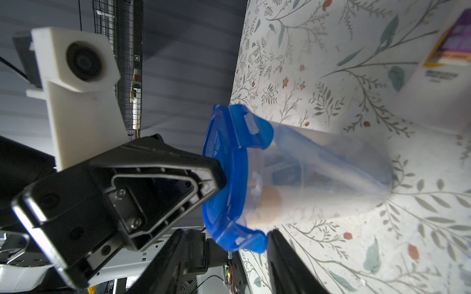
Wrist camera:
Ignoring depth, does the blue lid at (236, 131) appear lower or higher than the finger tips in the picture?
higher
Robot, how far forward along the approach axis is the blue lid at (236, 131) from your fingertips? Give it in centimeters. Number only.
2.1
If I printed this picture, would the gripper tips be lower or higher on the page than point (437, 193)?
lower
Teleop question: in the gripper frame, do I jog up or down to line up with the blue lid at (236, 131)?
up
